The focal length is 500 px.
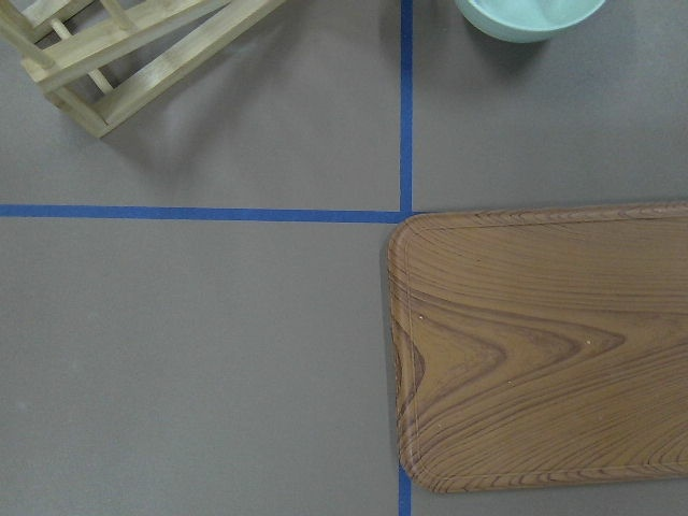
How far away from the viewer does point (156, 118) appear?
1.389ft

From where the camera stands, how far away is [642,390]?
0.394 m

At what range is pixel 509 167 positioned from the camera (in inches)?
16.59

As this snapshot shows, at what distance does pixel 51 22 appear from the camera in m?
0.420

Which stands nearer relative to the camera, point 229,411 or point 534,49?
point 229,411

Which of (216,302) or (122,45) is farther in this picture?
(216,302)

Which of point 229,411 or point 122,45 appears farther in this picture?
point 229,411

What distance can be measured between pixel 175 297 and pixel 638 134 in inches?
16.20

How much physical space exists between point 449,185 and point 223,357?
235 millimetres

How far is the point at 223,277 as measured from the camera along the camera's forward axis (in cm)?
41.1

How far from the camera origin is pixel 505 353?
15.58 inches

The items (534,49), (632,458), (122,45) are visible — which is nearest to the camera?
(122,45)

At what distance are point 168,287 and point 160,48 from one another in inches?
8.05

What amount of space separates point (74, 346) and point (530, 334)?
36.6cm

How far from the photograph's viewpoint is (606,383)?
394 mm

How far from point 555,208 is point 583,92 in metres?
0.106

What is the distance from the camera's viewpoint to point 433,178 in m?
0.420

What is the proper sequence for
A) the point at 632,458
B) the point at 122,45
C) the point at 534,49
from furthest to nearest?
the point at 534,49, the point at 632,458, the point at 122,45

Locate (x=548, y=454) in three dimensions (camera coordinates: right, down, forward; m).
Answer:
(0.159, 0.151, 0.389)

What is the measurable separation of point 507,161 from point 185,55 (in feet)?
0.926

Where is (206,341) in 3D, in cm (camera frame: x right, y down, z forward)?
(-11.1, 6.5, 40.6)

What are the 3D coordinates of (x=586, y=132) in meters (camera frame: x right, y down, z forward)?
(0.206, -0.109, 0.425)

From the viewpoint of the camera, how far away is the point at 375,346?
40.6 cm
